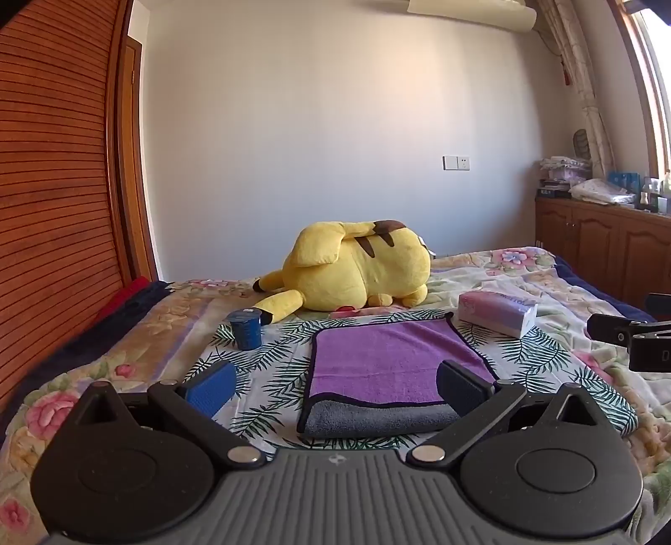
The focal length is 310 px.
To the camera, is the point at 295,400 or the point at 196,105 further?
the point at 196,105

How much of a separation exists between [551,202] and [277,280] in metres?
1.691

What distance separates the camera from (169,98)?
4.806ft

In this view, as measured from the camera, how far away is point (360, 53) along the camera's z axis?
1439 mm

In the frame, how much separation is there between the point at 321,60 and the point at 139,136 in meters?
1.206

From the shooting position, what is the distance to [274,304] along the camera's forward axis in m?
0.706

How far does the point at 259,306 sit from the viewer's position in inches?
27.23

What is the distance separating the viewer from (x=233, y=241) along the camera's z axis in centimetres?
178.3

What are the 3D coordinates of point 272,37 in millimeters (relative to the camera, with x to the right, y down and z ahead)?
(-397, -1515, 1381)

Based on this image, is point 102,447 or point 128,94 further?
point 128,94

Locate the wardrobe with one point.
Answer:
[50, 188]

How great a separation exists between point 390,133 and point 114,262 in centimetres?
151.7

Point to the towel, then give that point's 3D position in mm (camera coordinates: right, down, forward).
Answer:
[390, 361], at (85, 116, 499)

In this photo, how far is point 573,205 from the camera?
1.325 metres

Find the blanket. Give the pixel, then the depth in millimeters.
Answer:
[544,276], 883 millimeters

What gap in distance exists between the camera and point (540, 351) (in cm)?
46.7

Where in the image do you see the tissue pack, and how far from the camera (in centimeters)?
(496, 312), 55.3 centimeters

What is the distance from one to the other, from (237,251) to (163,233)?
527mm

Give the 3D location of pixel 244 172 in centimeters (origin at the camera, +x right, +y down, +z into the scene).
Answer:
(-54.3, -67.6, 165.3)

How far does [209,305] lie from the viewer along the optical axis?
0.818 metres

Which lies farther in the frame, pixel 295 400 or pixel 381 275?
pixel 381 275

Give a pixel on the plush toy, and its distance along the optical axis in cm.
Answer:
(356, 268), 77.5 cm

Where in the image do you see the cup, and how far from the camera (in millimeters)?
[246,328], 561 millimeters
